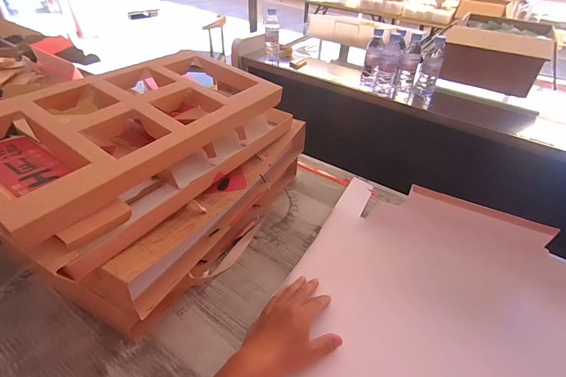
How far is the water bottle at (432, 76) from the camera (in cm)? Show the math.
Edge pixels: (439, 35), (422, 107)
True size ≈ 24.2 cm
Size in the image = √((439 - 422)² + (107 - 35)²) = 74 px
Focal length ≈ 320 px
Distance = focal length × true size / size in the image = 320 × 24.2 / 74 = 104.6 cm
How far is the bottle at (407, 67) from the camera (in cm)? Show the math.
Edge pixels: (418, 33), (399, 101)
True size ≈ 23.6 cm
Size in the image = √((418 - 399)² + (101 - 33)²) = 71 px
Distance = focal length × true size / size in the image = 320 × 23.6 / 71 = 106.4 cm
